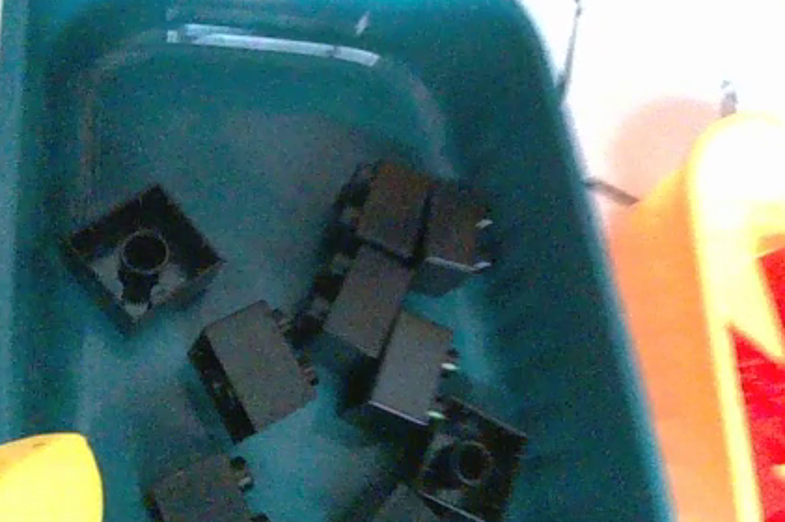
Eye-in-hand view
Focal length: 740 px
To point right at the dark teal tub at pixel <43, 125>, I need to shift 11.6 centimetres to the left and 0.0 centimetres up.
Along the gripper's pointing direction, the black legos at pixel <398, 349> lies ahead of the fingertips by 11.1 centimetres.
In the pointing direction, the distance still to close between the jaws and the dark teal tub at pixel <43, 125> is 12.5 centimetres.
Relative to the gripper, the black legos at pixel <398, 349> is on the left.
